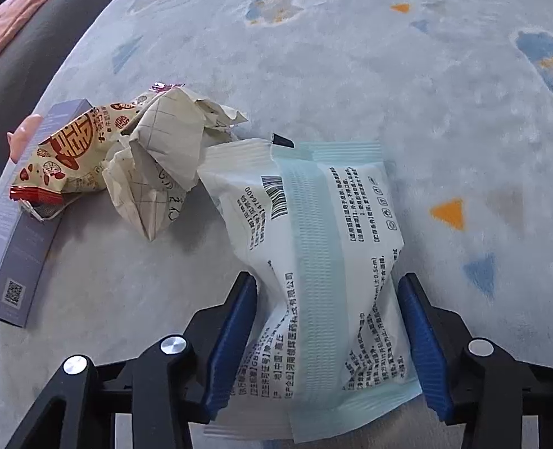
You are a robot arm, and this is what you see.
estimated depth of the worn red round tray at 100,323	Not found.
proximity winner the white-and-teal wrapper at 321,268 vs the spot at pixel 115,81	The white-and-teal wrapper at 321,268.
